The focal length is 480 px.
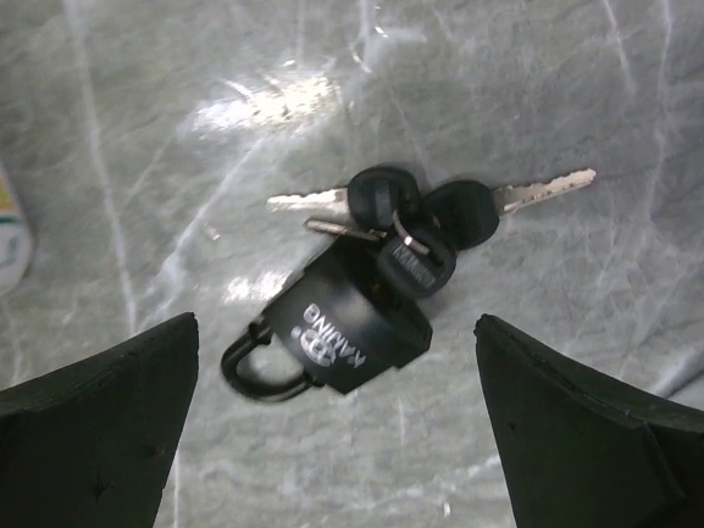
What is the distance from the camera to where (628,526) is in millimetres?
67

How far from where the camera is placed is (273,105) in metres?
0.186

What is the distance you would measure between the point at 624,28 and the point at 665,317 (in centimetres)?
10.9

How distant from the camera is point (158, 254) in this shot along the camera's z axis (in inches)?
8.86

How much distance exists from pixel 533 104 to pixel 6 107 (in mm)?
222

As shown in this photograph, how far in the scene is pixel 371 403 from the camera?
0.767 feet

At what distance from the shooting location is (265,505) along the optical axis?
0.921 ft

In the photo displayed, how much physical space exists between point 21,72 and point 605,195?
0.794 feet

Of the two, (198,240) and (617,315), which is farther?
(198,240)

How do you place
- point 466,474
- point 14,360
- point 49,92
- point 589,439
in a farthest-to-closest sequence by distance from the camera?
point 14,360, point 466,474, point 49,92, point 589,439

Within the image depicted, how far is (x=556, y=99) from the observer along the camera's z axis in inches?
6.46

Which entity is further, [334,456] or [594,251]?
[334,456]

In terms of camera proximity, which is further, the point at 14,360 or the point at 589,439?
the point at 14,360

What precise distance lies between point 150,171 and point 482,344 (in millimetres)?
157

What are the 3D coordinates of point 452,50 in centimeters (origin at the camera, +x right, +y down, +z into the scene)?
(3.5, -7.4, 16.5)

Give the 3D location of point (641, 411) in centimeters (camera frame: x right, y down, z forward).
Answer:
(4.4, 2.2, 7.2)

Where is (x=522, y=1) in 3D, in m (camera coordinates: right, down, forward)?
(0.056, -0.086, 0.155)

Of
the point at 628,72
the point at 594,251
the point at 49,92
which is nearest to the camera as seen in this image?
the point at 628,72

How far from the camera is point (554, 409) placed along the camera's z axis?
8.9 cm

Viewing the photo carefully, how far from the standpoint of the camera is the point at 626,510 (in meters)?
0.066

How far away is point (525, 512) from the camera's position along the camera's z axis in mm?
105

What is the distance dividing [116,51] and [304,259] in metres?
0.112

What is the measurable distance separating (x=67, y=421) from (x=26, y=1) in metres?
0.189
